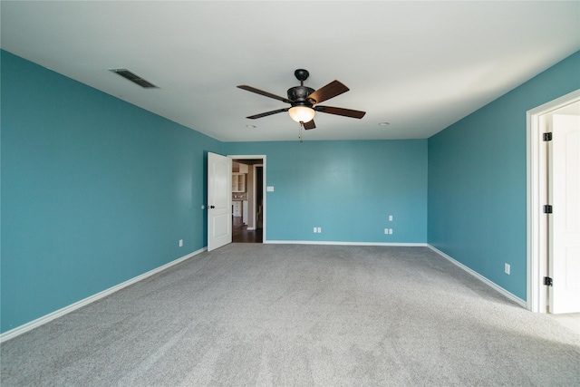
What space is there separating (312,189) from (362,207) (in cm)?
123

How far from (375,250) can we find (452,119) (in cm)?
281

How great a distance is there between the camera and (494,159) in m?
2.91

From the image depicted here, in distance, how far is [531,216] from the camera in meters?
2.36

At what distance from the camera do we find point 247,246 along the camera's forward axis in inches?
204

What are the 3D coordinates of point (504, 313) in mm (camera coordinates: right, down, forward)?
(2219, 1239, 2322)

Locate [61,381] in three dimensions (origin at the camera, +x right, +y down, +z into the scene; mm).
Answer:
(-1518, 1244, 1487)

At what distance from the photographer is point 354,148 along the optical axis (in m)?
5.27

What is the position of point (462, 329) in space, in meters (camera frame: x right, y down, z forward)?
(1.57, 1.24, 2.04)

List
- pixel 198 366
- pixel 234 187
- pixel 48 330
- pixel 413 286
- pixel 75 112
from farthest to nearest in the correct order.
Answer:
pixel 234 187 → pixel 413 286 → pixel 75 112 → pixel 48 330 → pixel 198 366

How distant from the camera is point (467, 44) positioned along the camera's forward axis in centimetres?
179

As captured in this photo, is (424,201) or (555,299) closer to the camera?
(555,299)

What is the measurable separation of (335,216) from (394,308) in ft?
9.73

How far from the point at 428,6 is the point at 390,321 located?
2.54 m

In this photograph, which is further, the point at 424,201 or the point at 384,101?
the point at 424,201

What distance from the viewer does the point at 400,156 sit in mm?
5160

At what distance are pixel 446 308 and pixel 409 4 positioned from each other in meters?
2.79

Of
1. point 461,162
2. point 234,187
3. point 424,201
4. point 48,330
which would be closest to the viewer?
point 48,330

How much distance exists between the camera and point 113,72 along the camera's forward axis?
2.24 metres

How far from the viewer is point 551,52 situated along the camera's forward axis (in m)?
1.88

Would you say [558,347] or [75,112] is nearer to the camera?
[558,347]

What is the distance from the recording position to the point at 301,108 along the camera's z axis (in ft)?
7.10

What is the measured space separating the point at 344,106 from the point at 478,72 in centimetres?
141
